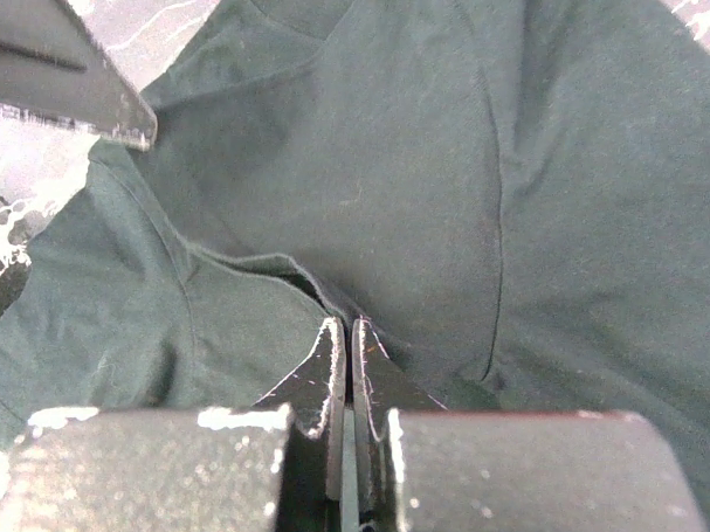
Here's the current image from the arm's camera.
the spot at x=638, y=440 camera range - 3.2cm
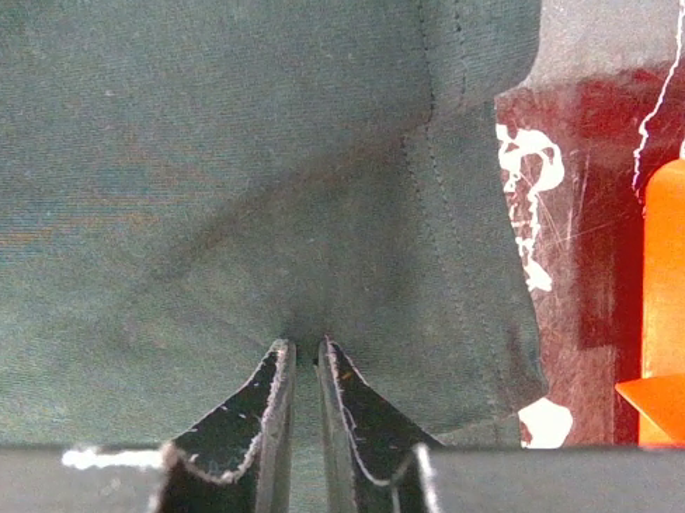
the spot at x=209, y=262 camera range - 14.0cm
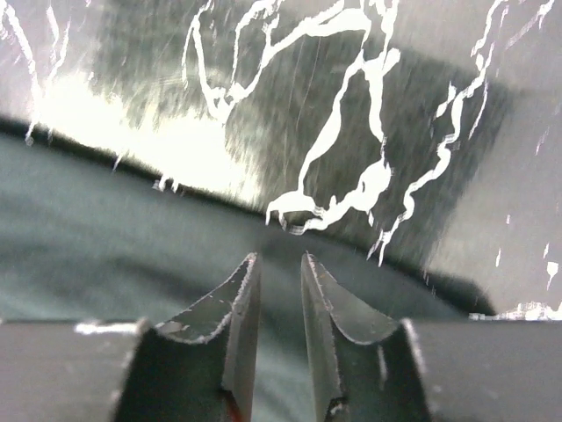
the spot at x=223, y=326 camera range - 7.2cm
